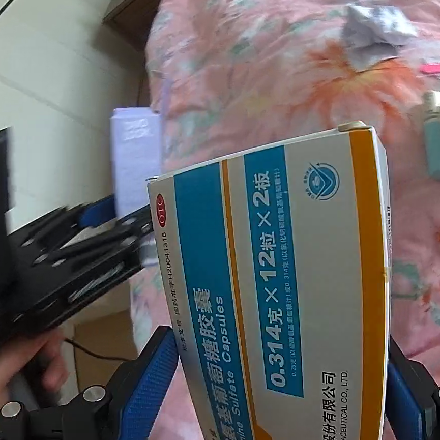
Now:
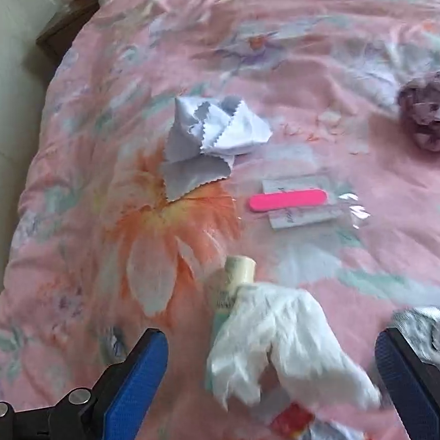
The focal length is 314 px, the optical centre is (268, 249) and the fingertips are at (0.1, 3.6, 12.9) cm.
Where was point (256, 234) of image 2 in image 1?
[433, 85]
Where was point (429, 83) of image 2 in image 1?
out of view
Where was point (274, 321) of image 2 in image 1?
out of view
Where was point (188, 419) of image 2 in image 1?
[412, 214]
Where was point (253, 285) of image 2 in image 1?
out of view
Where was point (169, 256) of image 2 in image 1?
[372, 102]
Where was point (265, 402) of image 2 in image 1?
out of view
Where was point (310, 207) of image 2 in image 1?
out of view
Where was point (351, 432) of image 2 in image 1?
out of view
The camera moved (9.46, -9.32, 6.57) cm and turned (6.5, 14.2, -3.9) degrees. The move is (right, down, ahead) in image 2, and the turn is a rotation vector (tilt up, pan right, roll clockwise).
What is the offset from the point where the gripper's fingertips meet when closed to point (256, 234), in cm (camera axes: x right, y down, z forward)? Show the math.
Same point in image 1: (433, 85)
Lens distortion: too large to triangulate
Depth: about 18.3 cm
Right of the camera = (x - centre x) * depth / focal length = (256 - 268) * 18.3 / 314 = -0.7 cm
Down from the camera = (y - centre y) * depth / focal length = (234 - 249) * 18.3 / 314 = -0.9 cm
From the fingertips = (right, down, depth) - fingertips = (-0.7, -0.9, 18.3) - (0.1, 3.6, 12.9) = (-0.8, -4.5, 5.4) cm
Between the fingers? no
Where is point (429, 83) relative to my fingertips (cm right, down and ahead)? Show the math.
Same point in image 1: out of view, so can't triangulate
Depth: about 20.6 cm
Right of the camera: about 13.2 cm
Down from the camera: about -13.7 cm
From the fingertips = (right, down, depth) - fingertips = (13.2, -13.7, 20.6) - (0.1, 3.6, 12.9) = (13.1, -17.3, 7.7) cm
Between the fingers? no
